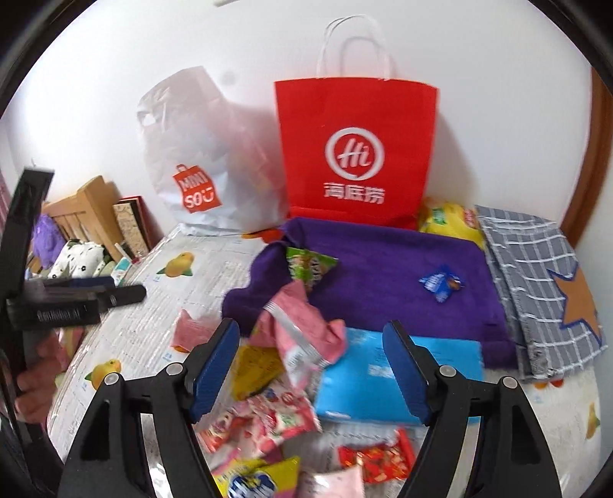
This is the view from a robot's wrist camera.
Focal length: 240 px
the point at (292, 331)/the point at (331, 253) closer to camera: the point at (292, 331)
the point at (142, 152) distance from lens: 32.3 cm
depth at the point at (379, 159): 31.3 cm
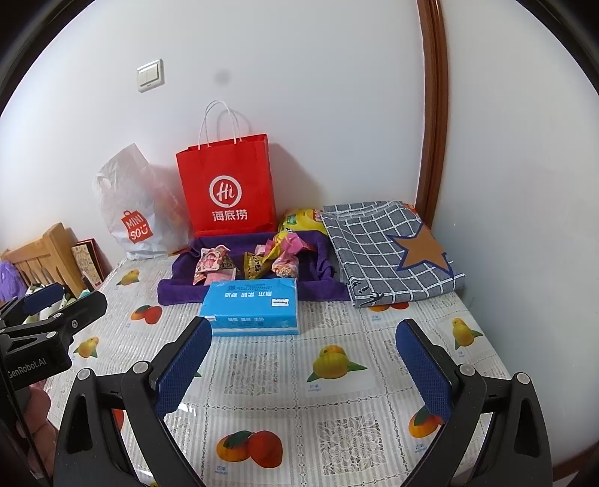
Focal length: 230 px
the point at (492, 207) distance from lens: 38.8 cm
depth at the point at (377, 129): 55.6 cm
